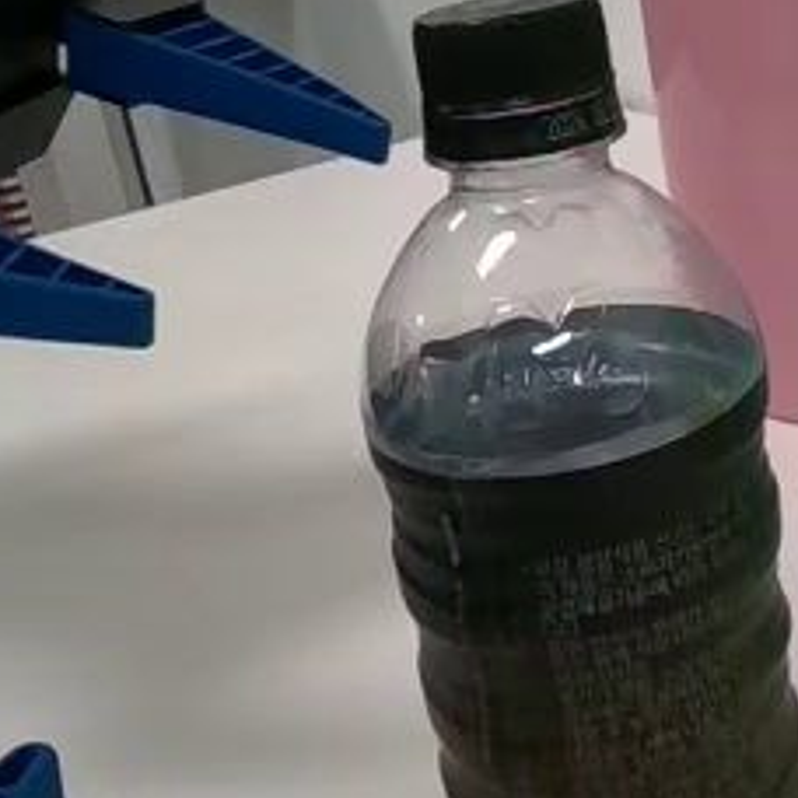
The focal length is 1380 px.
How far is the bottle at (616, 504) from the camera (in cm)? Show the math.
Actual size ≈ 6.2 cm
Edge pixels: (397, 548), (768, 474)
Apparent size = sqrt((768 - 397)^2 + (548 - 474)^2) = 378 px
Depth = focal length * actual size / apparent size = 1380 * 6.2 / 378 = 22.6 cm
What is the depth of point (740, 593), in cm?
22.6
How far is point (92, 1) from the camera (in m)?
0.36
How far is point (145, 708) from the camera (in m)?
0.37
